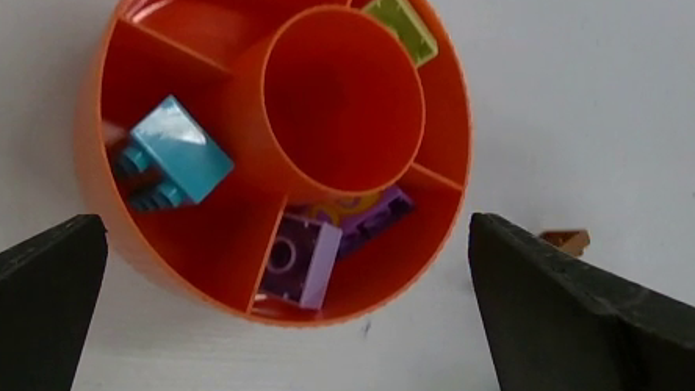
> What's the distance from the claw tips to the purple brick near column 306, row 254? A rough figure will do. Spell it out.
Seventy-three millimetres.
> What's the distance from the claw tips to the teal brick near column 179, row 150? A rough figure will do. Spell it out.
Sixty-one millimetres.
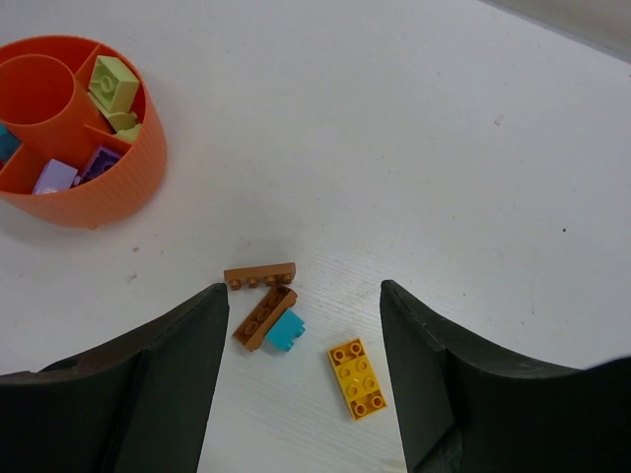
> What's the distance from the claw tips to the yellow brick near column 357, row 378? A rough figure will do. Spell it out.
Two hundred fifteen millimetres.
> What's the distance from the claw tips to the small teal brick near column 284, row 332? A rough figure will do. Spell it out.
One hundred ninety-two millimetres.
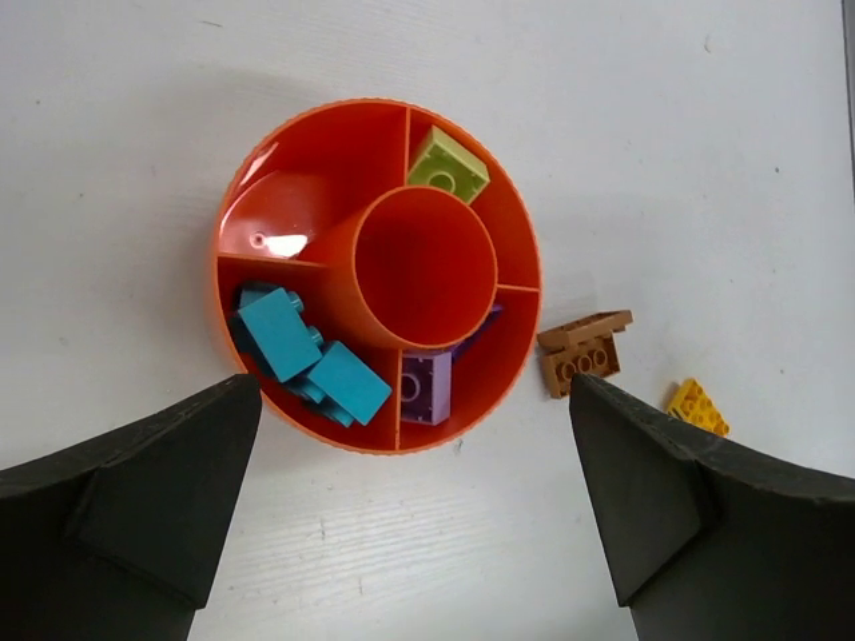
> What's the distance from the claw tips to the orange dish near column 287, row 187? A rough figure will do. Spell it out.
One hundred sixty-six millimetres.
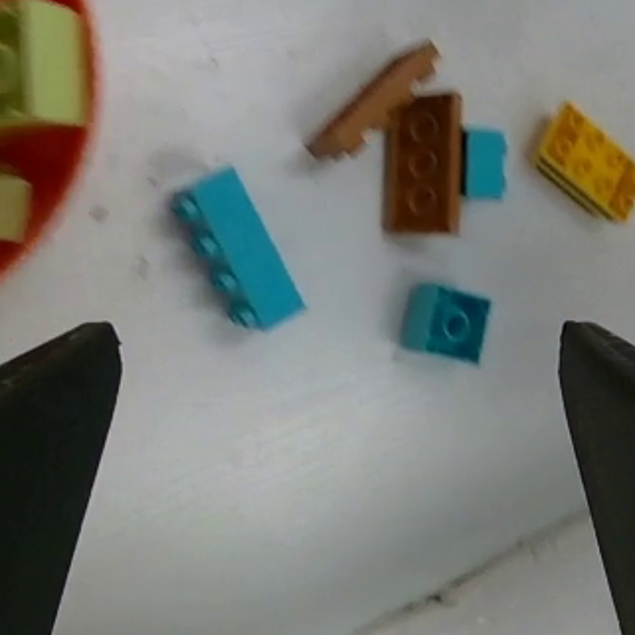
> What's the distance from the claw tips to the long teal brick near column 236, row 246? A rough figure will do. Spell it out.
One hundred fifty millimetres.
